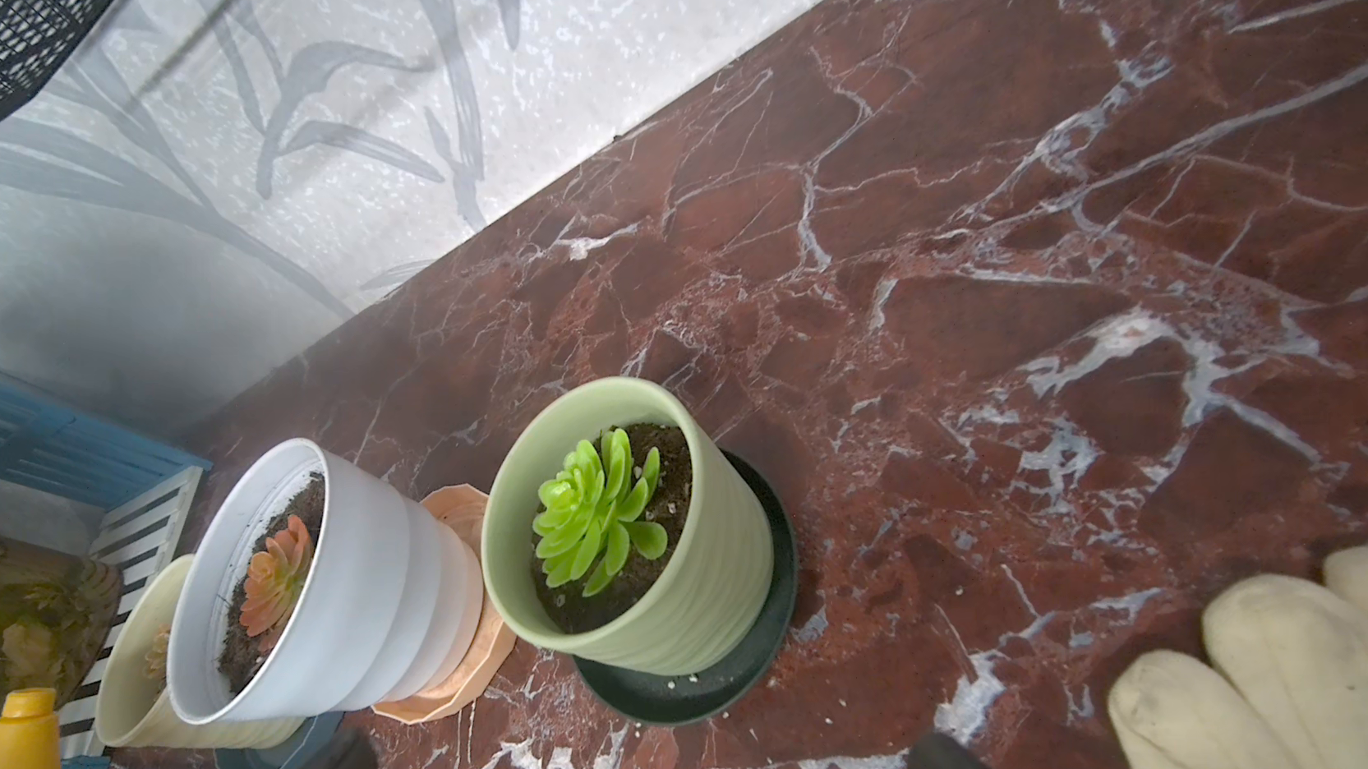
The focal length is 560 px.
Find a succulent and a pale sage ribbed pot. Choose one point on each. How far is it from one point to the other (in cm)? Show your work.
Succulent: at (589, 523), depth ≈ 21.8 cm
Pale sage ribbed pot: at (698, 605), depth ≈ 20.2 cm
Difference in the image plane ≈ 4.8 cm
Depth difference = 21.8 - 20.2 = 1.6 cm
Distance = √(difference in the image plane² + depth difference²) = √(4.8² + 1.6²) = 5.1 cm
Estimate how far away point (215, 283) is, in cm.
59.8
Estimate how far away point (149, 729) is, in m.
0.31
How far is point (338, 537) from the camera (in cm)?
24.9
